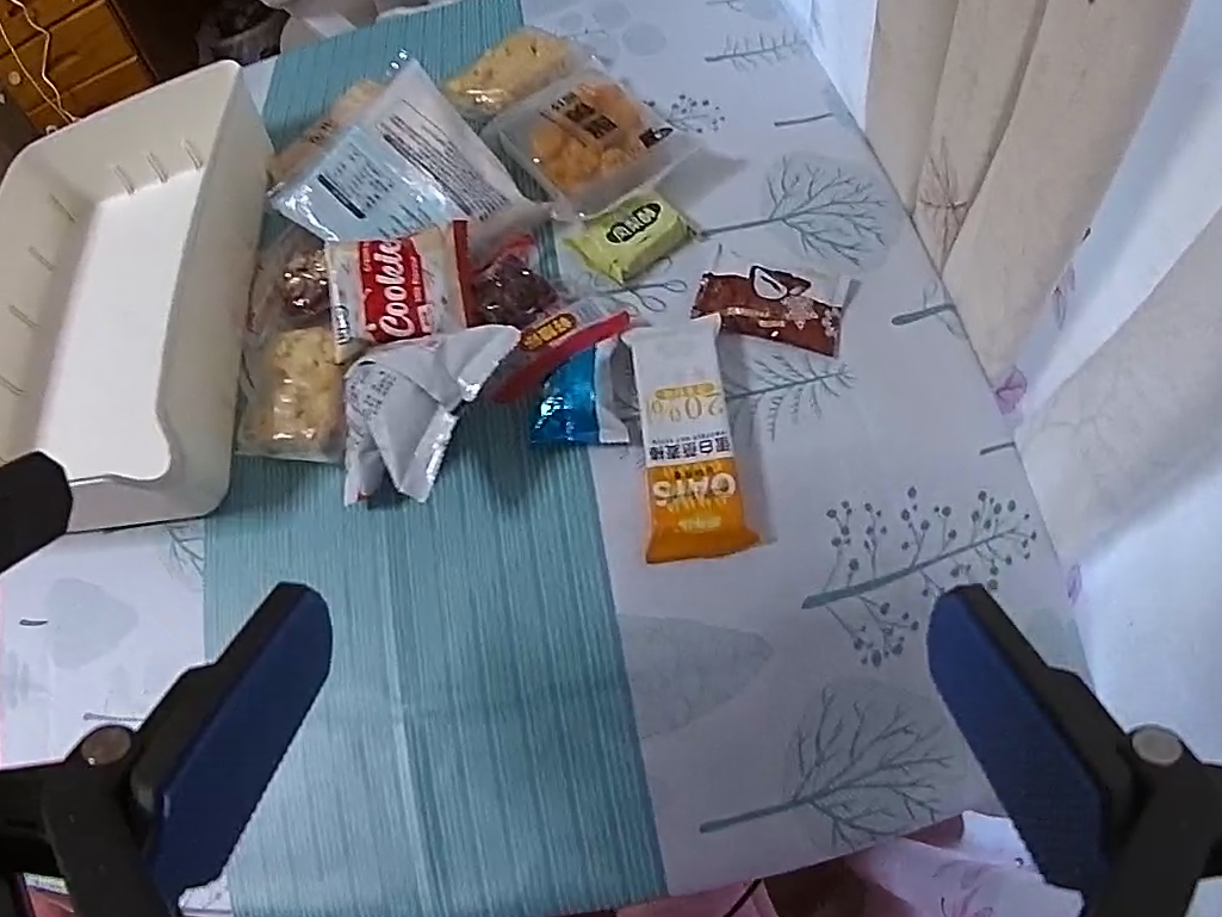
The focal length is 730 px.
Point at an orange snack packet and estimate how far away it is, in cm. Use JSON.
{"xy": [696, 507], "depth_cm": 34.0}
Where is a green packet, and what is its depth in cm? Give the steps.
Position in the image: (643, 227)
Opposite edges: (588, 264), (675, 208)
Size in pixels = sqrt((675 - 588)**2 + (264 - 208)**2) = 103 px
Physical size ~ 6.2 cm
Depth = focal length * physical size / size in pixels = 730 * 6.2 / 103 = 43.9 cm
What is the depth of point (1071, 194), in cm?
26.2
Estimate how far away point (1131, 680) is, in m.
0.288
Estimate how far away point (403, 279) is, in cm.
37.7
